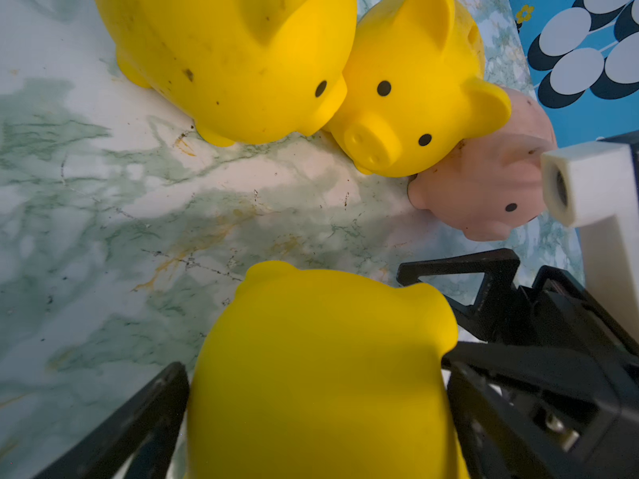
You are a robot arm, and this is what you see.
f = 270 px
Question: Give me the direct distance from pixel [34, 151] to pixel [473, 132]. (in inches)
Answer: 8.9 in

Question: Depth to pixel [89, 255], please. (in inches)
Answer: 4.8 in

Question: Camera-wise, pixel [34, 151] or pixel [473, 132], which is closer?
Answer: pixel [34, 151]

